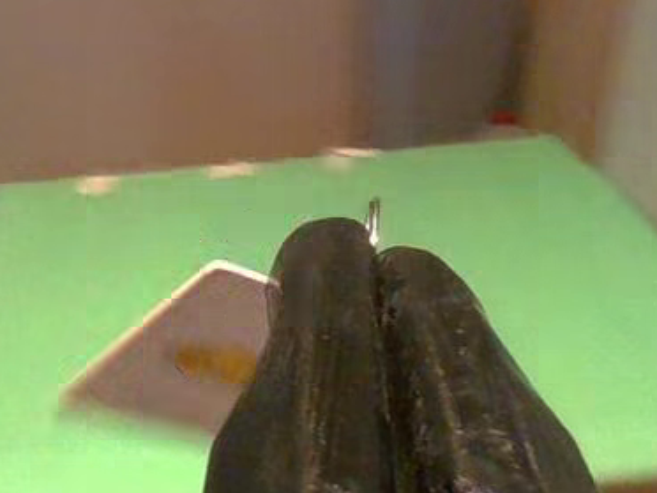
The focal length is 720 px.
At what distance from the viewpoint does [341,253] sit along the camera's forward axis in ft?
0.27

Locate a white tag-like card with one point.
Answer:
[179,348]

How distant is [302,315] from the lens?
0.07 metres

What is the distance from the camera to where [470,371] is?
0.07 meters

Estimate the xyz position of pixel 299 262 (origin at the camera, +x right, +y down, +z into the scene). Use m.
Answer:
(-0.003, 0.002, 0.083)

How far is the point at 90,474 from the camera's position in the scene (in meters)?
0.39

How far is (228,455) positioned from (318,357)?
12 millimetres

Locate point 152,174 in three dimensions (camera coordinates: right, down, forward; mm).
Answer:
(-190, -78, 767)

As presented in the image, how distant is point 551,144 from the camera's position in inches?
30.75

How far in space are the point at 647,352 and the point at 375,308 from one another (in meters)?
0.45

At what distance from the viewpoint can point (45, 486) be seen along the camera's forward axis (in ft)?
1.27

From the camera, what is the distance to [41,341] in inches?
19.77

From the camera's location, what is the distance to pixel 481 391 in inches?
2.51
